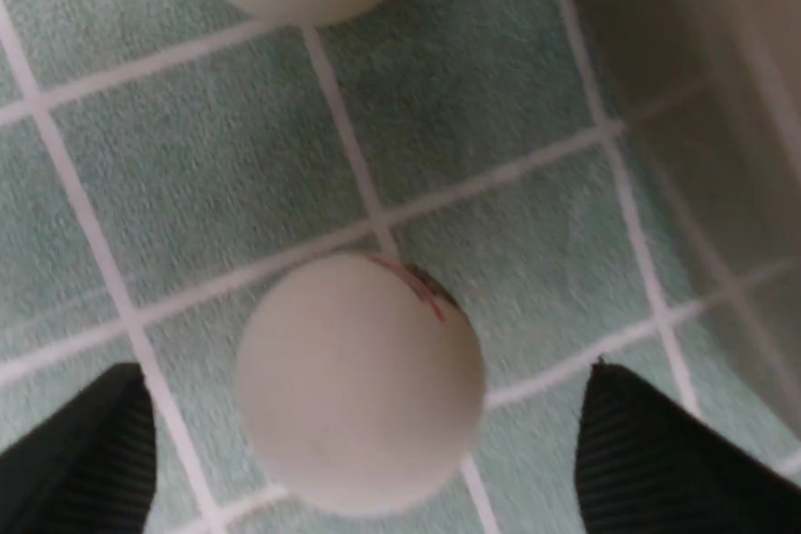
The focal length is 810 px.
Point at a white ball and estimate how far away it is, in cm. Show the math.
Position in the image: (358, 357)
Opposite edges: (256, 310), (459, 463)
Size in the image = sqrt((459 - 256)**2 + (463 - 310)**2) = 254 px
Physical size ~ 3.9 cm
Depth = focal length * physical size / size in the image = 810 * 3.9 / 254 = 12.4 cm
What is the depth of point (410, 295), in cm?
12.0
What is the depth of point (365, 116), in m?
0.147
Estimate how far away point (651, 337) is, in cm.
16.2
